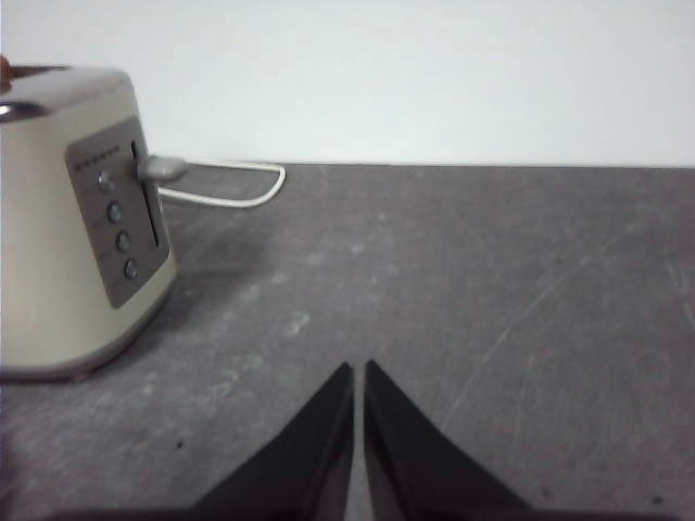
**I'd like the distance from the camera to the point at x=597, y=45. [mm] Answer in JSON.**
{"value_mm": 629}

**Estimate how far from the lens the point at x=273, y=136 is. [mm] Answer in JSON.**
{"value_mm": 738}

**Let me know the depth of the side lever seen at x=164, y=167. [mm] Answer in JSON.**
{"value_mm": 334}

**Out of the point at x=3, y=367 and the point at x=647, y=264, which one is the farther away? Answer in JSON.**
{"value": "point at x=647, y=264"}

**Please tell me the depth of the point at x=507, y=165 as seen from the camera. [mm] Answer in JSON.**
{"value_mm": 721}

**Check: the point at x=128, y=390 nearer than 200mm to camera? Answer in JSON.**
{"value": false}

